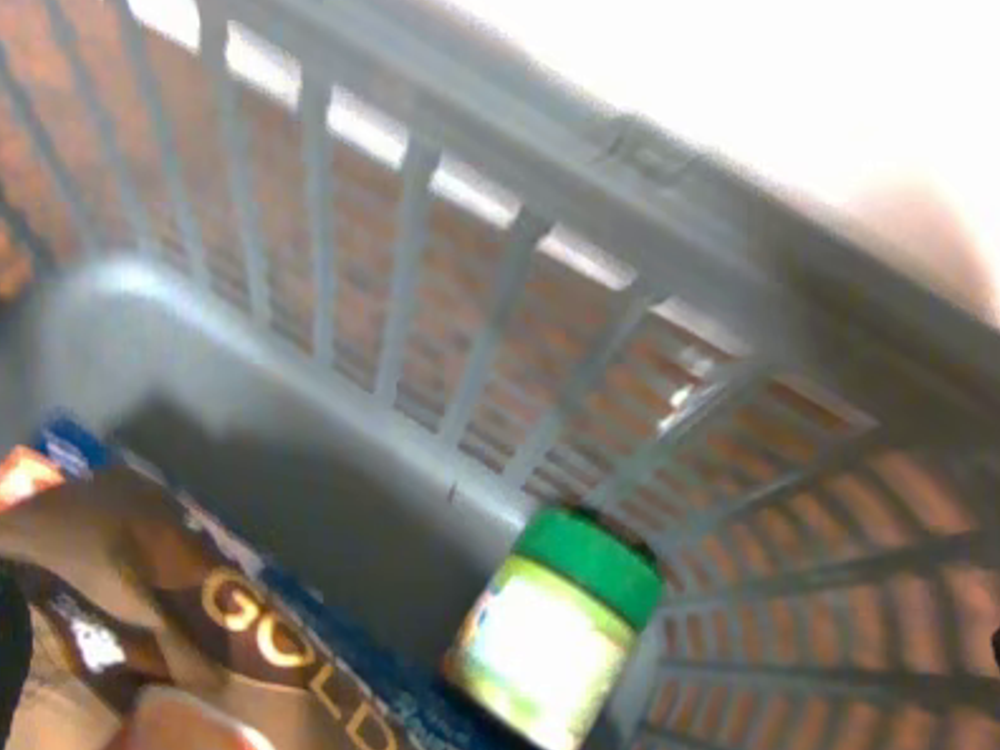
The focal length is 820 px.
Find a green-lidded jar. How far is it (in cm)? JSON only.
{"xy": [556, 622], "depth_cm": 33.4}
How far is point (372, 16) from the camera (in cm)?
20.3
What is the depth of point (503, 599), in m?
0.344
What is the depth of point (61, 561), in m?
0.244
